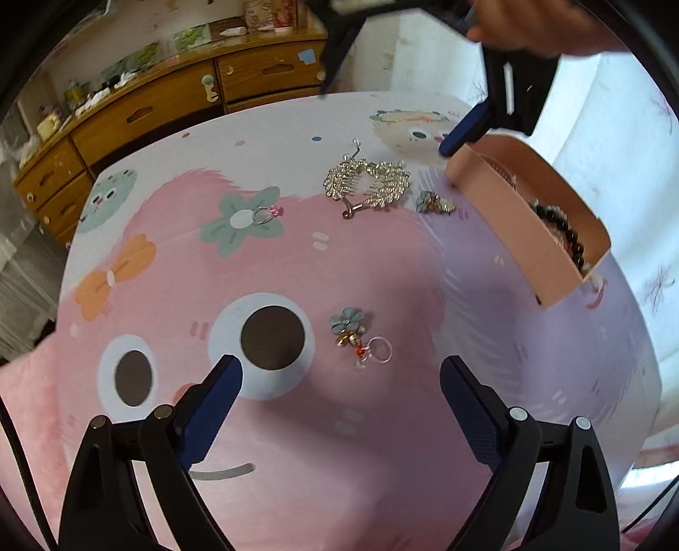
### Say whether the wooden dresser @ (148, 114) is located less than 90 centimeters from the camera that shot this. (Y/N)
Y

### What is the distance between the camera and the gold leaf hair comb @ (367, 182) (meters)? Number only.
0.223

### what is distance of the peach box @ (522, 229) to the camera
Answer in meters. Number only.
0.172

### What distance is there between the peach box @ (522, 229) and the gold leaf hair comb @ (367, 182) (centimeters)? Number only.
14.2

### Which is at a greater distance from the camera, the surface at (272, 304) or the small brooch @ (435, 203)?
small brooch @ (435, 203)

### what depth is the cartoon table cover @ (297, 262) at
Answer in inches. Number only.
7.1

